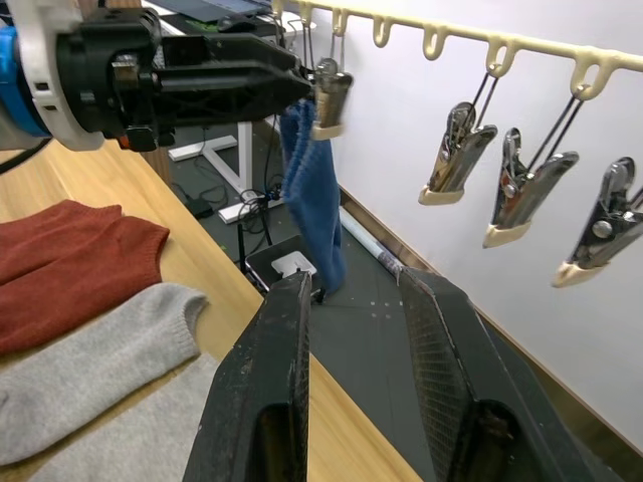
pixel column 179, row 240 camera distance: 17.3 inches
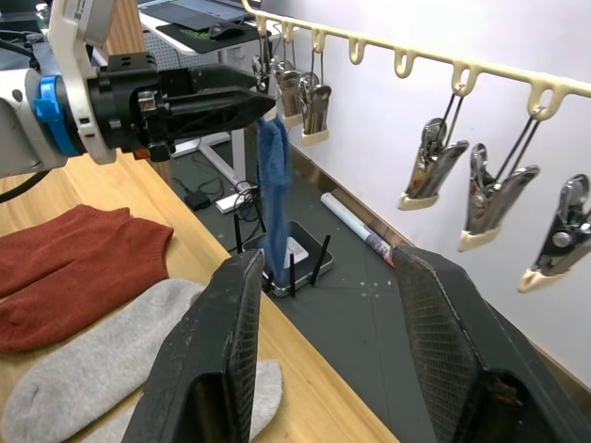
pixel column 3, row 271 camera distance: 15.6 inches
